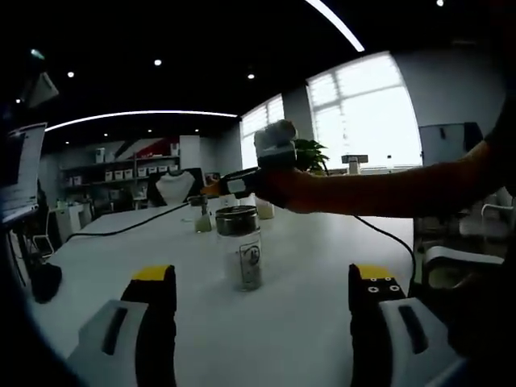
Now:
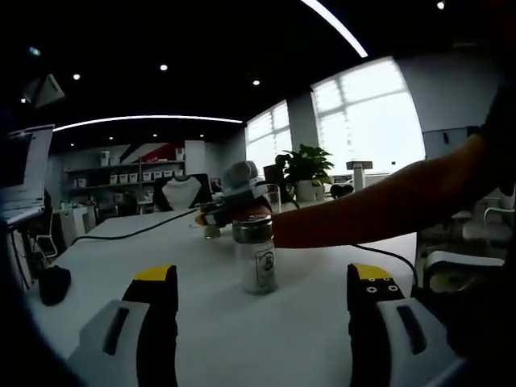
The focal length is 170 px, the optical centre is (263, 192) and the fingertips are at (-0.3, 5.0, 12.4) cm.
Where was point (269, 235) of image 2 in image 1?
[255, 228]
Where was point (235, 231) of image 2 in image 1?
[219, 223]
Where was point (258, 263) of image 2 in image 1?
[242, 257]
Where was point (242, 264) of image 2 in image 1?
[226, 258]
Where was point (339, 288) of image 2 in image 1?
[336, 284]
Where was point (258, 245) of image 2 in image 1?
[242, 238]
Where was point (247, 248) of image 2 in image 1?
[231, 241]
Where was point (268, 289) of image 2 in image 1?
[253, 285]
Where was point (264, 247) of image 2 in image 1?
[249, 241]
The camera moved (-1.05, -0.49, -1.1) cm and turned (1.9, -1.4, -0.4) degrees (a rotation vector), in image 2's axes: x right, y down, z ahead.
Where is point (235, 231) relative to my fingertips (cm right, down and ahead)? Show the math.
Same point in image 1: (219, 223)
Lens distortion: too large to triangulate
Depth ≈ 17.0 cm
Right of the camera = (x - centre x) · depth / focal length = (235 - 263) · 17.0 / 170 = -2.8 cm
Down from the camera = (y - centre y) · depth / focal length = (231 - 192) · 17.0 / 170 = 3.9 cm
From the fingertips = (right, down, depth) - fingertips = (-2.8, 3.9, 17.0) - (-0.3, 5.0, 12.4) = (-2.5, -1.1, 4.6) cm
Is that point where the fingertips would close? no
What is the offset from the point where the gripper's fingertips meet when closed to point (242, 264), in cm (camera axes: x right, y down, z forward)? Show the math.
Same point in image 1: (226, 258)
Lens distortion: small
With the camera's turn undone = (226, 258) rotated by (-1.9, 1.4, 0.4) degrees = (229, 264)
Shift in x = 229 - 242 = -13 px
Pixels from centre = 229 - 263 = -34 px
Depth = (focal length · move right - pixels from centre · move ahead) / shift = (170 · (-1.05) - (-34) · (-1.1)) / (-13) = (-178.5 - 37.4) / (-13) = -215.9 / (-13) = 16.6 cm
Right of the camera ≈ -2.2 cm
Down from the camera ≈ 7.4 cm
From the fingertips = (right, down, depth) - fingertips = (-2.2, 7.4, 16.6) - (-0.3, 5.0, 12.4) = (-1.9, 2.4, 4.2) cm
Is that point where the fingertips would close? no
